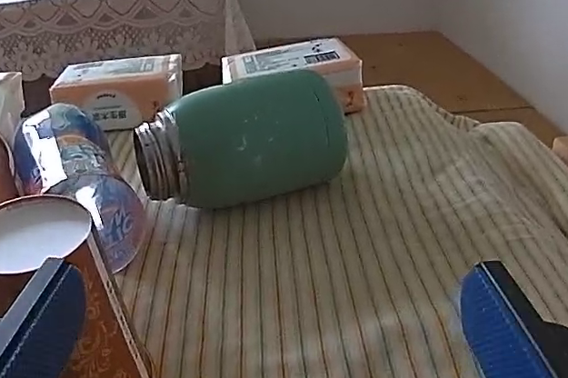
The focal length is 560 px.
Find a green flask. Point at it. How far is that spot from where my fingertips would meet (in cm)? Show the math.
Where the fingertips would meet: pixel (274, 267), depth ≈ 12.9 cm
Green flask: pixel (251, 153), depth ≈ 32.2 cm
Ahead = object depth - fingertip depth = 32.2 - 12.9 = 19.3 cm
Right of the fingertips ≈ -1.2 cm
Down from the fingertips ≈ -1.3 cm
Straight-line distance = √(ahead² + right² + down²) = √(19.3² + (-1.2)² + (-1.3)²) = 19.4 cm
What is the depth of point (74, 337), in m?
0.101
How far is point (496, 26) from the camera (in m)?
1.444
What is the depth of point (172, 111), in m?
0.331
